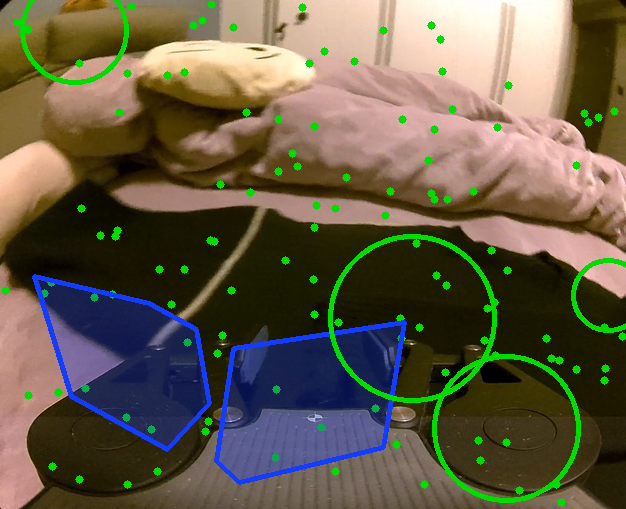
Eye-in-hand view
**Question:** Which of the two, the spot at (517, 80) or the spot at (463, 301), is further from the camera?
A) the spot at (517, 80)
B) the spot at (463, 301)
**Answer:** A) the spot at (517, 80)

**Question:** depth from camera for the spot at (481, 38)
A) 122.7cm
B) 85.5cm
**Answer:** A) 122.7cm

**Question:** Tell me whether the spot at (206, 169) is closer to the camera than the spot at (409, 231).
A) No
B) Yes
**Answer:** A) No

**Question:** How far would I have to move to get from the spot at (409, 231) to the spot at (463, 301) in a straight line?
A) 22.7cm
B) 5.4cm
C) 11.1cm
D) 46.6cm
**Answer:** C) 11.1cm

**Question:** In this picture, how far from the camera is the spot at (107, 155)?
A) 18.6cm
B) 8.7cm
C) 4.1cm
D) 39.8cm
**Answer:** D) 39.8cm

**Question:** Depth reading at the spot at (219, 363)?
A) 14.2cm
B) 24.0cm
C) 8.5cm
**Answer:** C) 8.5cm

